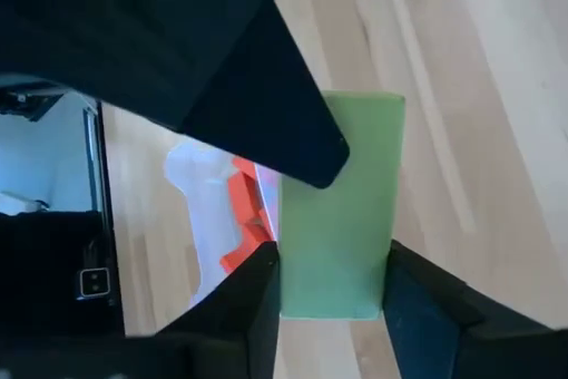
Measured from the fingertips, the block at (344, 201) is 1.0 inches away.
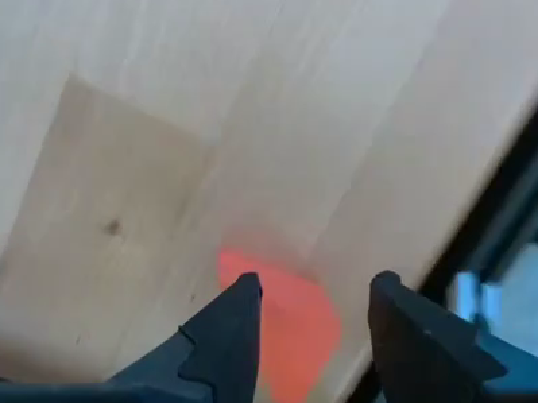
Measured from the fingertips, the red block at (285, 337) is 2.5 inches away.
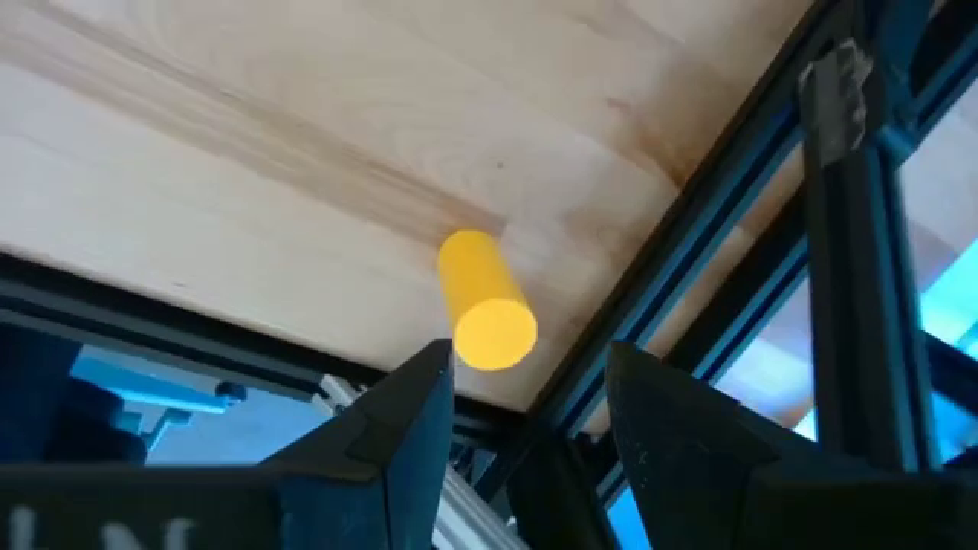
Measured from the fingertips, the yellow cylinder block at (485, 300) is 2.5 inches away.
